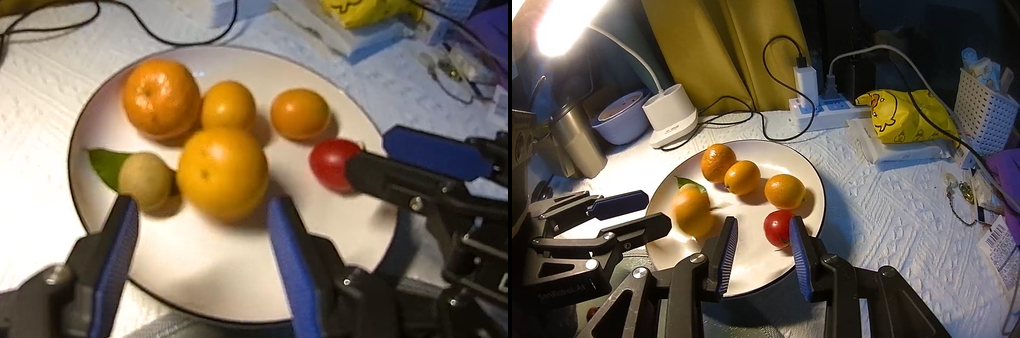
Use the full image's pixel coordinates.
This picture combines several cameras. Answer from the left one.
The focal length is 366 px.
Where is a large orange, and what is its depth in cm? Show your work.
Position in the image: (222, 173)
Opposite edges: (222, 128), (222, 223)
Apparent span = 223 - 128 = 95 px
Physical span ≈ 4.2 cm
Depth = focal length × physical span / apparent span = 366 × 4.2 / 95 = 16.2 cm
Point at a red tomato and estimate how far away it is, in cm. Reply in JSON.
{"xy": [332, 164], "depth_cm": 18.8}
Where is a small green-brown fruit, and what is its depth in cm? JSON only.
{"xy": [146, 182], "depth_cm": 16.7}
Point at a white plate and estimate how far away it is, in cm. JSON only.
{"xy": [252, 284], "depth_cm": 15.7}
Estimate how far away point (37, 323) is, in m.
0.060
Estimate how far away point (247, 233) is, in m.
0.177
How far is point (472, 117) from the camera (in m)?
0.276
